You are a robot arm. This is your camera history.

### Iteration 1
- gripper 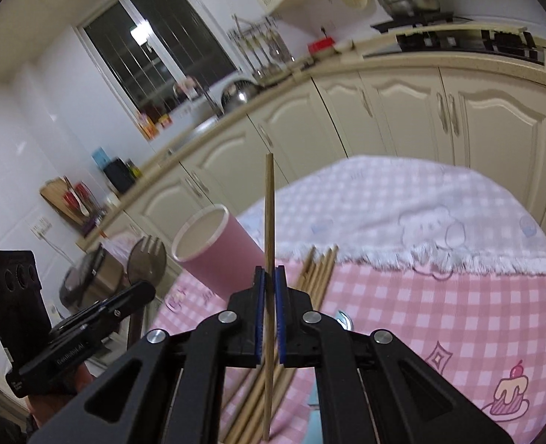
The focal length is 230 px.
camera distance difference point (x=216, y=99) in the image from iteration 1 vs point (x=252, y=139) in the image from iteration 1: 34cm.

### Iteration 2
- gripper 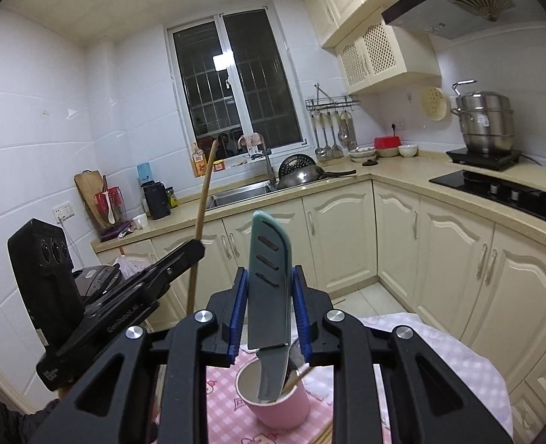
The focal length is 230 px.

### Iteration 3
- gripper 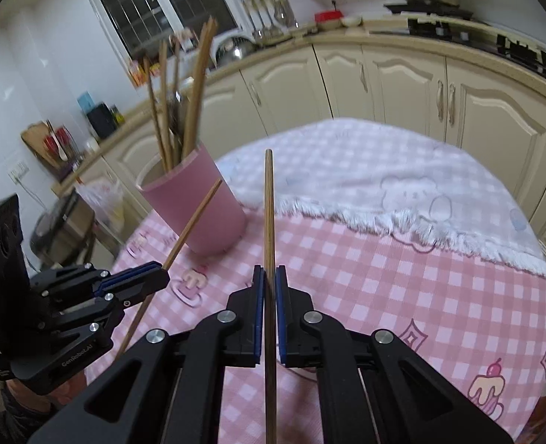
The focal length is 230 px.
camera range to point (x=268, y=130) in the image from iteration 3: 122cm.
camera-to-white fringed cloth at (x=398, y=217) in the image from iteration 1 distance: 25cm.
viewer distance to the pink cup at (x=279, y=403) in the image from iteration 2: 20cm.
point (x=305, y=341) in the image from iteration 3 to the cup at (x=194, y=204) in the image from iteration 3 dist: 17cm.
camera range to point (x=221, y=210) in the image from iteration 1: 25cm.
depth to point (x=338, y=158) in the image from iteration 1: 140cm.
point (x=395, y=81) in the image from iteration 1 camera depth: 62cm.
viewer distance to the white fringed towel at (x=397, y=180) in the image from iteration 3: 22cm.
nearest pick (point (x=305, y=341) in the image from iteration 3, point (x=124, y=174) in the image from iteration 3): Point (x=305, y=341) in the image from iteration 3.
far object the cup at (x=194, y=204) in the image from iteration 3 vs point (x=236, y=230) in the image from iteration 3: Point (x=236, y=230) in the image from iteration 3.
